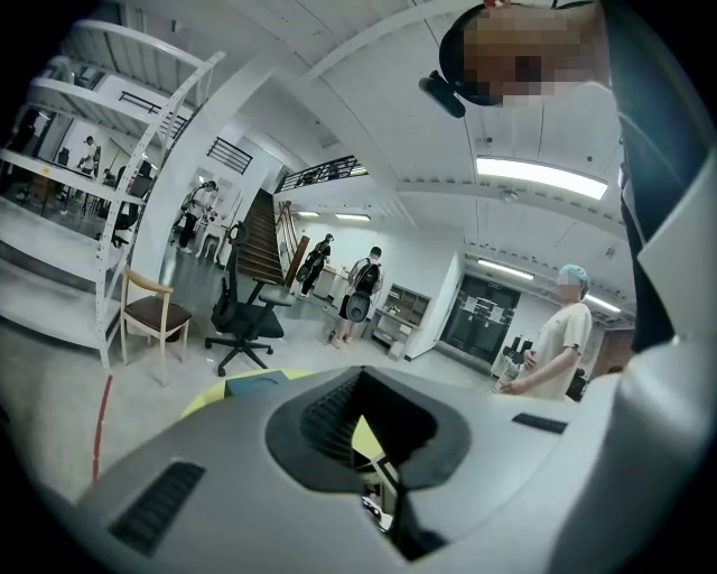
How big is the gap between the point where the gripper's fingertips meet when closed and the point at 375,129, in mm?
2406

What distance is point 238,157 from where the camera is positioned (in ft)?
13.959

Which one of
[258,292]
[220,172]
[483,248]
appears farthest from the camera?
[220,172]

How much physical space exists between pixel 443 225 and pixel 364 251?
6.079 ft

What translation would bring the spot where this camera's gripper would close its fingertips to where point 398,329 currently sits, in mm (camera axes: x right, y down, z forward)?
(739, 754, 2989)

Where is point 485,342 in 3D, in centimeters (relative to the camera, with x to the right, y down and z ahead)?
(369.8, 163.7, 412.0)

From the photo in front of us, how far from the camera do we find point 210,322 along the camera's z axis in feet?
4.421

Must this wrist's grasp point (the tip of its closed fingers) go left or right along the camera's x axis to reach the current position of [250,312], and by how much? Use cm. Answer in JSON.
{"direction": "left", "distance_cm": 90.4}

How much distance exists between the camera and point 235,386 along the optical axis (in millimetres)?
266

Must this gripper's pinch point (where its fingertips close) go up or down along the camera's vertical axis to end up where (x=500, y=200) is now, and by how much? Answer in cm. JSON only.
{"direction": "up", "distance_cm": 108.0}

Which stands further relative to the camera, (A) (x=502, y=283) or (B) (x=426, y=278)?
(A) (x=502, y=283)

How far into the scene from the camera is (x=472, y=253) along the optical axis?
11.059 feet

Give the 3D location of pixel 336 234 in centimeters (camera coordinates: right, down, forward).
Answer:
(-63.0, -146.9, 465.1)

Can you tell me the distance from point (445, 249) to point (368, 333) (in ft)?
7.424

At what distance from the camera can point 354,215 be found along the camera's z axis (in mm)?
3847

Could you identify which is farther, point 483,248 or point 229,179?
point 229,179

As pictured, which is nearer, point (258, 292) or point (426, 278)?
point (258, 292)

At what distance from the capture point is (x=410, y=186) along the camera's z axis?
2279mm

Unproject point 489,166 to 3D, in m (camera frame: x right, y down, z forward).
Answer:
(1.105, -1.022, 1.040)

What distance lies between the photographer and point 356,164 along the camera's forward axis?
342.0 centimetres

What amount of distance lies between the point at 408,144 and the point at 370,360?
2.992 m

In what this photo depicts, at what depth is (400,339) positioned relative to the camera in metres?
2.826

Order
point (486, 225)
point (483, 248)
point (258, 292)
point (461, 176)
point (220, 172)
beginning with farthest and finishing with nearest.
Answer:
point (220, 172) > point (483, 248) > point (486, 225) > point (461, 176) > point (258, 292)

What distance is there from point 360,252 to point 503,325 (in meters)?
4.576

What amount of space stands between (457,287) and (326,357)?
14.327ft

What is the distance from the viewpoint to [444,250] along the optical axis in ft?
9.922

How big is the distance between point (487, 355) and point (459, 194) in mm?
4566
